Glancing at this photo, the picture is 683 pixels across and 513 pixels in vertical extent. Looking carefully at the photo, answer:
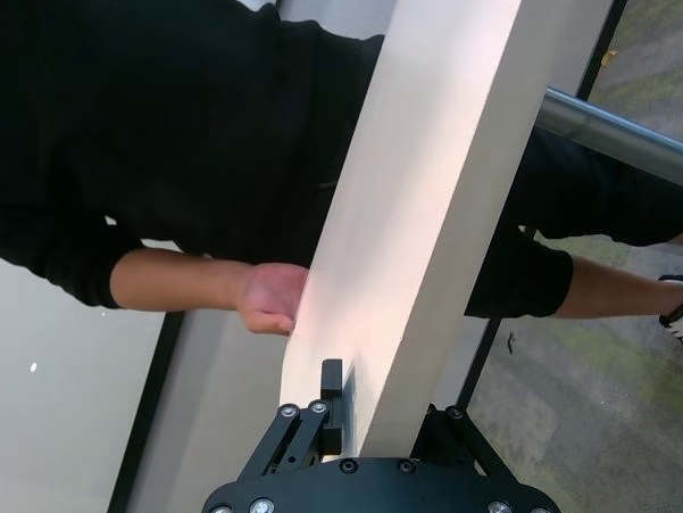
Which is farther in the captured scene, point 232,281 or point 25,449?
point 25,449

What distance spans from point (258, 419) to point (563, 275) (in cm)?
109.9

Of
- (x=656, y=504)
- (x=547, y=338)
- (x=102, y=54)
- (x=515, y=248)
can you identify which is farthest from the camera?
(x=547, y=338)

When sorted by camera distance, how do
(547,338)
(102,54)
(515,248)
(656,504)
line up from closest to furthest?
(102,54)
(515,248)
(656,504)
(547,338)

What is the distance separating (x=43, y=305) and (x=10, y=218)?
3.023ft

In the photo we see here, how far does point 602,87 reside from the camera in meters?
1.260

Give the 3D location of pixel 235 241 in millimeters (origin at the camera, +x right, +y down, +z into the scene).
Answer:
(-131, -18, 553)

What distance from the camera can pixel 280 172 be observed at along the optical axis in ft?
1.676

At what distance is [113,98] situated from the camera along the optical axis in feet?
1.522

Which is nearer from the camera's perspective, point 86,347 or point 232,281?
point 232,281

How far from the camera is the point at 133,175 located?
19.83 inches

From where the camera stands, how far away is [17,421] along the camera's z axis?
52.39 inches

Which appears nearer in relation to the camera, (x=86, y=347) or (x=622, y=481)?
(x=622, y=481)

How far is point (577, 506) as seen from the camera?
0.929 metres

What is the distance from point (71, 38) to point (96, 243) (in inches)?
9.22

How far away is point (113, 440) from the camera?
4.526ft

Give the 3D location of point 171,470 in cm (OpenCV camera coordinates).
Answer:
(-55.0, 69.0, 142.1)

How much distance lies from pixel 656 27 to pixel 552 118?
3.810 ft

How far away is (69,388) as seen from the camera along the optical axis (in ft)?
4.383

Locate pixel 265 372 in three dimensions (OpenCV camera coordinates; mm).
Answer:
(-242, 369, 1416)

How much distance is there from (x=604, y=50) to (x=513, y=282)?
1051 millimetres

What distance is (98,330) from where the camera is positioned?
1.321 metres

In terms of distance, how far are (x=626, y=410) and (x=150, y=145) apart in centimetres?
98.4
